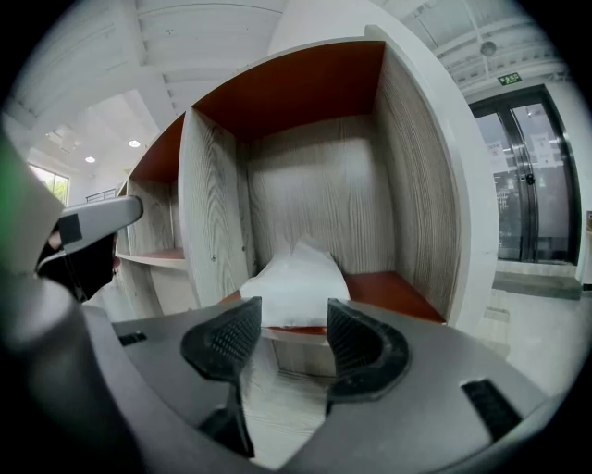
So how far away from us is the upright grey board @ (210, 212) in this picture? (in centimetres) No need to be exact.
17 cm.
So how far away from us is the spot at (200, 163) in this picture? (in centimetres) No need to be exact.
15 cm.
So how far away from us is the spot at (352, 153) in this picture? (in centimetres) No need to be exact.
20 cm.
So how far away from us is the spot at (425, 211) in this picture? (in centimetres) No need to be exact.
10 cm.
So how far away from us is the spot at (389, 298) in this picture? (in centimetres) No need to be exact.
13 cm.
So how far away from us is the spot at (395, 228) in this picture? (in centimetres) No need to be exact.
18 cm.
